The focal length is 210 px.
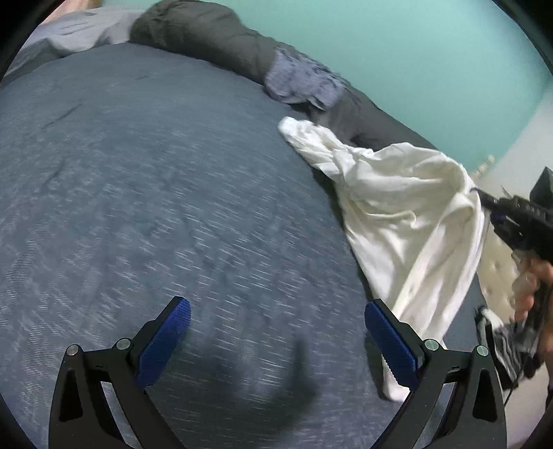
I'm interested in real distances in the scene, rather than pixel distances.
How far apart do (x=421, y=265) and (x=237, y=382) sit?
0.756 ft

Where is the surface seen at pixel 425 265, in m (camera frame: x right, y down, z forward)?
(0.181, 0.036, 0.212)

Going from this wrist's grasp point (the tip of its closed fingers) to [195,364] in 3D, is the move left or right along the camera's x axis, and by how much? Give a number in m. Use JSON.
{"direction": "left", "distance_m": 0.058}

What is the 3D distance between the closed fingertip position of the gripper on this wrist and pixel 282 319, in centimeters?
6.8

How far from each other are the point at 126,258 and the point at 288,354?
15.8 cm

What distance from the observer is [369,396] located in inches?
6.95

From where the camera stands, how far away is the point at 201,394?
0.113 m

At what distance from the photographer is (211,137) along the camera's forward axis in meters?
0.293

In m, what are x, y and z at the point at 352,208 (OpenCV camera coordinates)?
(0.122, -0.044, 0.323)

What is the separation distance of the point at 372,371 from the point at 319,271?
143mm

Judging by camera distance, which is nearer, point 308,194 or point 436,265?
point 436,265

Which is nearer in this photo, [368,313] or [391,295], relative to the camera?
[368,313]

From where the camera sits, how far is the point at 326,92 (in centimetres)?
55.8

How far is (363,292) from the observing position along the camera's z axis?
10.41 inches

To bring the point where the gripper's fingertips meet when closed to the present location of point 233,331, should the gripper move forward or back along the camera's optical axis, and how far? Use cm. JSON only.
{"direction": "forward", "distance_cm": 2.5}

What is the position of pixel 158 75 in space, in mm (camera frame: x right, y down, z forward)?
(-282, -383, 339)

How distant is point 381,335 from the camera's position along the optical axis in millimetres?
88

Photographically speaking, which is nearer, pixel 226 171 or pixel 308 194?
pixel 226 171

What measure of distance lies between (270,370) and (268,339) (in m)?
0.028

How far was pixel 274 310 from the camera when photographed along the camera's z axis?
0.186 meters

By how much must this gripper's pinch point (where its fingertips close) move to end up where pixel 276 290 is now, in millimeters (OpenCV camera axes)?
(0, 18, 69)

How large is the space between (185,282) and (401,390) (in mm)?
277

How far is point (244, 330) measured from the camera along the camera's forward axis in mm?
161

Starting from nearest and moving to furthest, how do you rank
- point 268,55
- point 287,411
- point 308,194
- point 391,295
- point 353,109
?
point 287,411 < point 391,295 < point 308,194 < point 268,55 < point 353,109

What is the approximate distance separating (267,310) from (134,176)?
0.631ft

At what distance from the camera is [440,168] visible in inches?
8.12

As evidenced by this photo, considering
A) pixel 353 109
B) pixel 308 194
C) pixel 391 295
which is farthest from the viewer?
pixel 353 109
